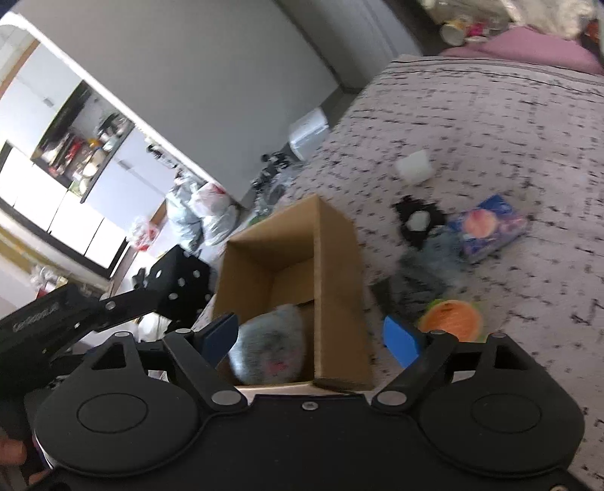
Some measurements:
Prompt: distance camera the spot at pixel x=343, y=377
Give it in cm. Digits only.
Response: 20.6

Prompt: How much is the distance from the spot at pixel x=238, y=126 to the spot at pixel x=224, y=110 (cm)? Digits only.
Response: 10.7

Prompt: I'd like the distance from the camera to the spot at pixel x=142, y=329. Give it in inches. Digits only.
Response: 60.1

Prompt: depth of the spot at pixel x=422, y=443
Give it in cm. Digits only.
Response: 4.1

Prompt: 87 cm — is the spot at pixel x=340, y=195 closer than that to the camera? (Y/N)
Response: Y

